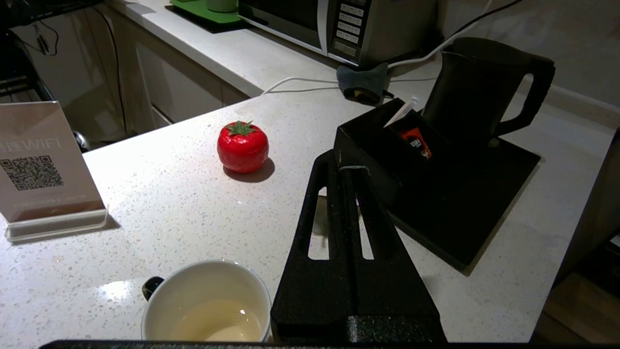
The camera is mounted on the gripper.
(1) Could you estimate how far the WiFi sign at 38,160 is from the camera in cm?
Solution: 33.3 centimeters
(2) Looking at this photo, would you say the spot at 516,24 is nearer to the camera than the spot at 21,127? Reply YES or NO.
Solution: NO
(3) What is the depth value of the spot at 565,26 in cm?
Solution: 73.9 centimeters
